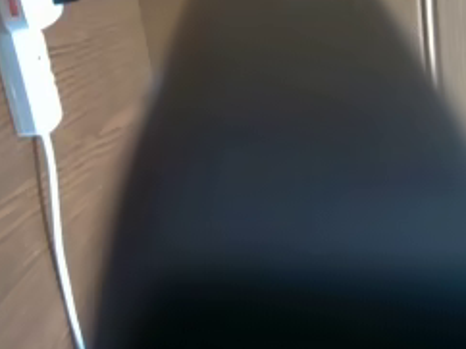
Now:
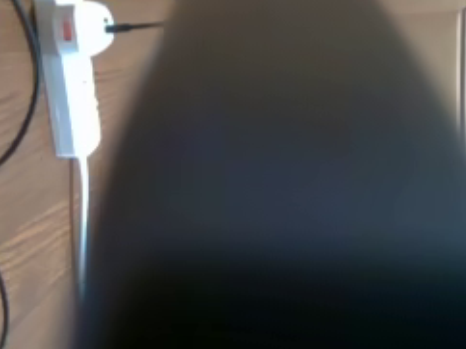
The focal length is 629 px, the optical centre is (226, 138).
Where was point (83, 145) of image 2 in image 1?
[45, 122]
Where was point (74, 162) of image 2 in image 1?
[37, 141]
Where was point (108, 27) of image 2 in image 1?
out of view
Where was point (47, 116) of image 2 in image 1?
[3, 96]
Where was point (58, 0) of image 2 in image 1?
out of view
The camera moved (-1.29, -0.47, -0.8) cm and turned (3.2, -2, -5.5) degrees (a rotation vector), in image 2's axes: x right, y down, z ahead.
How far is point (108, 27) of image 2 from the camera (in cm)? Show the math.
Same point in image 1: out of view, so can't triangulate
Depth by eye ≈ 60.7 cm
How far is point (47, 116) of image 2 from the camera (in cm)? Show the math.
Same point in image 1: (3, 96)
Lens distortion: small
With the camera's turn undone = (3, 96) rotated by (-3.2, 2, 5.5) degrees = (31, 112)
Shift in x = 31 - 47 = -16 px
Pixels from centre = 31 - 226 = -195 px
Depth = (focal length * move right - pixels from centre * move ahead) / shift = (629 * (-1.29) - (-195) * (-0.8)) / (-16) = (-811.41 - 156) / (-16) = -967.41 / (-16) = 60.5 cm
